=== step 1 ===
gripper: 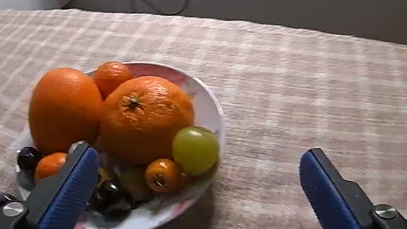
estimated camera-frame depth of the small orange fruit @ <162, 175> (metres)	0.181
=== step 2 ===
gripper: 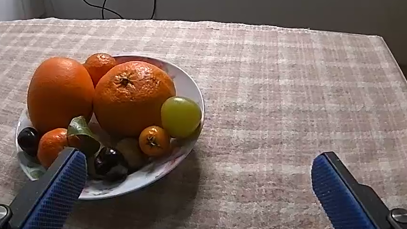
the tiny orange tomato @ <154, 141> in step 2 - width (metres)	0.025
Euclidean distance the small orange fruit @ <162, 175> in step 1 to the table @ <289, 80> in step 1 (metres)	0.178
